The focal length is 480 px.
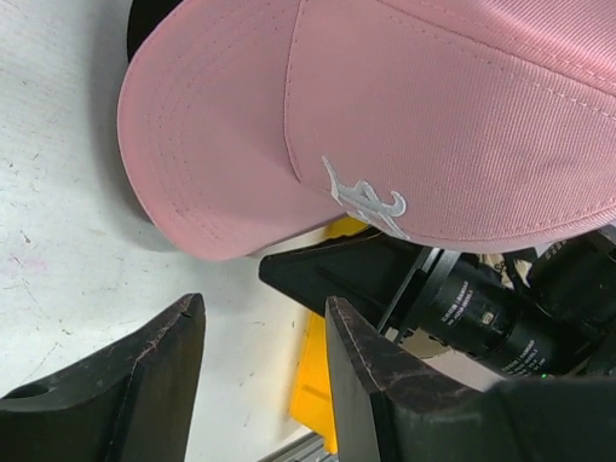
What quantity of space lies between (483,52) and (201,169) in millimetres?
132

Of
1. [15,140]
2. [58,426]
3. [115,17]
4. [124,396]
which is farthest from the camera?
[115,17]

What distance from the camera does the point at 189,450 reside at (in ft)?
1.205

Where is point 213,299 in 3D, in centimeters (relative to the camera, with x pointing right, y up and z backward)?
(-7.0, -5.1, -34.8)

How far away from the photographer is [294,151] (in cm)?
21.0

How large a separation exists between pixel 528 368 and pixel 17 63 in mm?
326

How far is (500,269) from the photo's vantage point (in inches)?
12.30

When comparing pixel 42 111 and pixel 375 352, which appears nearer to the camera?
pixel 375 352

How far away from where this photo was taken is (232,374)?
15.76 inches

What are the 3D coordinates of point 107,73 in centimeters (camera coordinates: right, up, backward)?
(-9.7, 7.6, -22.6)

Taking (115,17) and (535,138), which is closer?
(535,138)

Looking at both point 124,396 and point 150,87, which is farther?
point 150,87

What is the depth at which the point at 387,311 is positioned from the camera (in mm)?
281

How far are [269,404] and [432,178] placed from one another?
37.6 centimetres

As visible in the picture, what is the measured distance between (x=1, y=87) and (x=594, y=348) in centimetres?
34.2

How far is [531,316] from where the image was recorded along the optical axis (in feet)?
0.987

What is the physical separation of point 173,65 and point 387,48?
0.093 metres

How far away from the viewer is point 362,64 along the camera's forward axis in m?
0.167

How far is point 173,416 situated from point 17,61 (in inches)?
6.37

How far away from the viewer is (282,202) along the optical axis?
244 millimetres

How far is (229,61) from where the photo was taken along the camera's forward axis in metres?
0.197

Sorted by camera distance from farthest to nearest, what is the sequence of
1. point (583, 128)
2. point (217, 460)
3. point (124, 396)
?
1. point (217, 460)
2. point (583, 128)
3. point (124, 396)

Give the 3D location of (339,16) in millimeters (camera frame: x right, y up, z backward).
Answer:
(11, 75, -170)
